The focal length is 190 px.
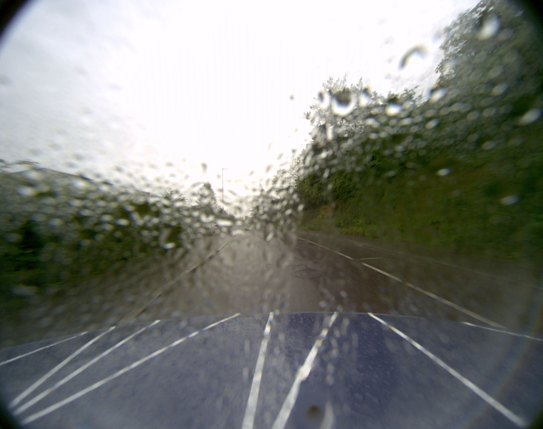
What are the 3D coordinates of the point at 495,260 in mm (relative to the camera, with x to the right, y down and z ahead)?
(6359, 1246, 5450)

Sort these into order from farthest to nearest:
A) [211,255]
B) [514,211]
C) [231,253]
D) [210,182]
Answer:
[210,182]
[231,253]
[211,255]
[514,211]

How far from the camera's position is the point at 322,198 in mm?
21036

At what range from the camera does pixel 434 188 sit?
8711 mm

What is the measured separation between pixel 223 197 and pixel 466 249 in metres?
21.7

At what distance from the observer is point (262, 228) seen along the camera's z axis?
58946 millimetres

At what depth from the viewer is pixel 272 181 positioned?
49.6m

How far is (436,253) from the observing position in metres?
7.13

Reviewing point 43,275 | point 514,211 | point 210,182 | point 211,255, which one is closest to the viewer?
point 43,275

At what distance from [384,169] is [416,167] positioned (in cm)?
179

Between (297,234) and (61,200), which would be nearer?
(61,200)

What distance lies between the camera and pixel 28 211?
327 cm

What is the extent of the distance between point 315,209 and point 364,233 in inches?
474

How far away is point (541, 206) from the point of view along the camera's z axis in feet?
15.5

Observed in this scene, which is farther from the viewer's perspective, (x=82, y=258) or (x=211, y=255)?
(x=211, y=255)

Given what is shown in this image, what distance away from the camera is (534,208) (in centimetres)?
482

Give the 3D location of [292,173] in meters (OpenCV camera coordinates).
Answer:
(3.86, -8.18, 36.30)

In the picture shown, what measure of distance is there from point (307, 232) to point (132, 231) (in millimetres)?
16062

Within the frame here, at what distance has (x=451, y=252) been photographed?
6.70 metres

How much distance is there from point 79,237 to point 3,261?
61.2 inches

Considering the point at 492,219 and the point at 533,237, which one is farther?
the point at 492,219

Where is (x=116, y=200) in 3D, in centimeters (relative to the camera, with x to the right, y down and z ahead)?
(-515, -53, 629)

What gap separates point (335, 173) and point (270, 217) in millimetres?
34081
